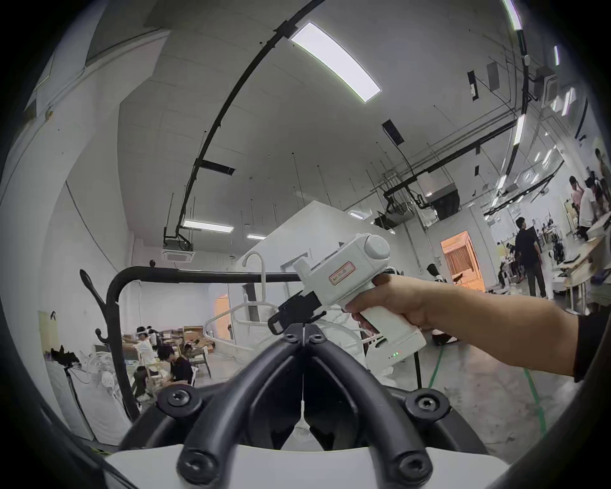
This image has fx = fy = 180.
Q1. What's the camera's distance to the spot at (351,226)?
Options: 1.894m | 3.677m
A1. 3.677m

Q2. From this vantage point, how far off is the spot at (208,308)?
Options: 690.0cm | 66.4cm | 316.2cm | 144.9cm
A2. 690.0cm

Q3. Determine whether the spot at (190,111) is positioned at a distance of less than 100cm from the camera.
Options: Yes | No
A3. No

